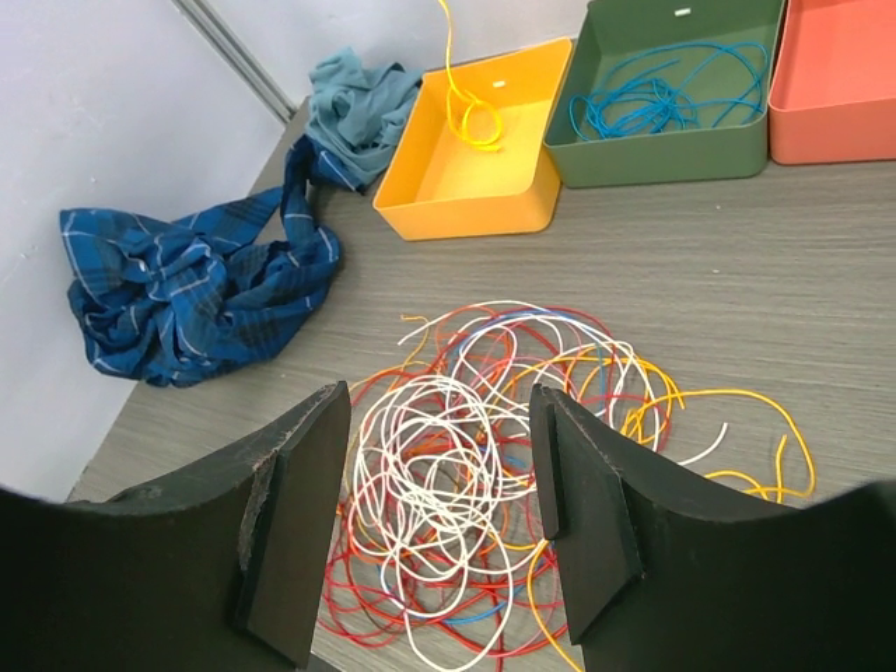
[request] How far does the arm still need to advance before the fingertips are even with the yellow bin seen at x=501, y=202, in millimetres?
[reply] 333 millimetres
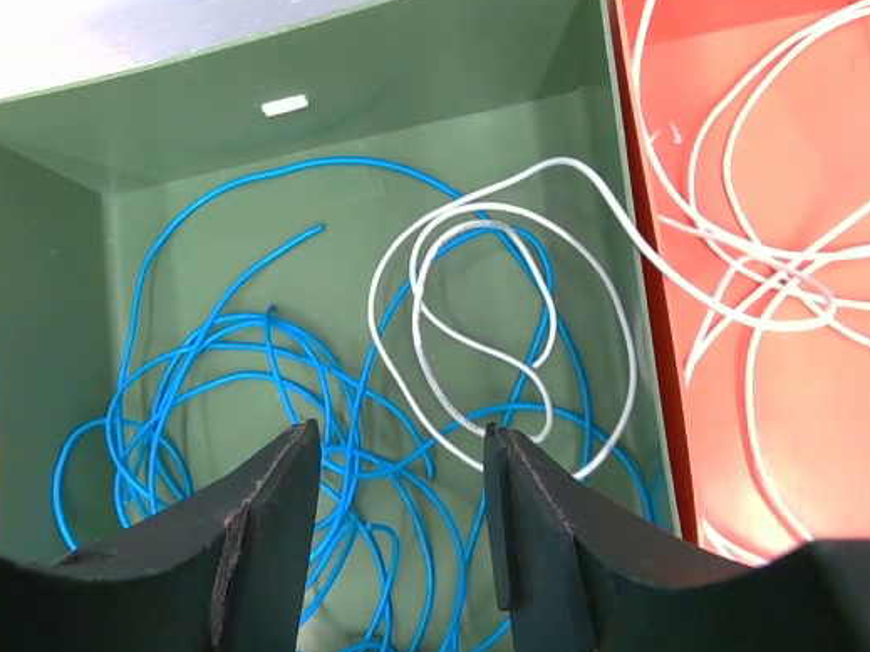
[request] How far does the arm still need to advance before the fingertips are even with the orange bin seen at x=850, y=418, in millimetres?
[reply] 26 millimetres
